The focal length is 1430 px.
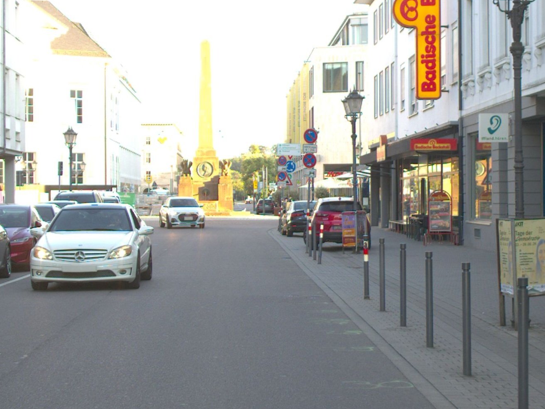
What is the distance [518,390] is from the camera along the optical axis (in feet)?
37.9

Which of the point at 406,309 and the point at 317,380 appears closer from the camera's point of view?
the point at 317,380

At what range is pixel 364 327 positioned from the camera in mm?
16387

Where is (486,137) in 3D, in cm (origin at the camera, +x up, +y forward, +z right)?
(195, 4200, 628)

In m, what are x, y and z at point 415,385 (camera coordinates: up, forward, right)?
(-1.46, 11.54, 1.16)

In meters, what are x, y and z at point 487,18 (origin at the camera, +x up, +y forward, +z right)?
(5.25, 40.54, 6.10)

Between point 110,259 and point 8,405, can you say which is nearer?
point 8,405

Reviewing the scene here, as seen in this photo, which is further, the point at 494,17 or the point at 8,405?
the point at 494,17

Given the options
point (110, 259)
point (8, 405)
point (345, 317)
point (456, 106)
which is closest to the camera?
point (8, 405)

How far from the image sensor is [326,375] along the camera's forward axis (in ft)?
39.6

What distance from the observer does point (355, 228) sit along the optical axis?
40.7 m

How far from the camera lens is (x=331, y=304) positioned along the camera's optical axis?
19.8m

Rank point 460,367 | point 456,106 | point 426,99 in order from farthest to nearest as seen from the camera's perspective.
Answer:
1. point 426,99
2. point 456,106
3. point 460,367

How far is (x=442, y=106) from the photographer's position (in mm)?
50119

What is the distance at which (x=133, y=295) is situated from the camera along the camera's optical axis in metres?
21.0

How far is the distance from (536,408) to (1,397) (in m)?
3.92

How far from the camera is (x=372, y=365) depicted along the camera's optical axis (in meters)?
12.9

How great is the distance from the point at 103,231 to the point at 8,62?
4096 cm

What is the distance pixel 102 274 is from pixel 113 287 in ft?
0.92

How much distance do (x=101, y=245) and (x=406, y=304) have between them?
550 cm

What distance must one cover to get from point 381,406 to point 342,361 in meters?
2.79

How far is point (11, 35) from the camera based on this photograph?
207 ft

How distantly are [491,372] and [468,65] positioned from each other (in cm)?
3261
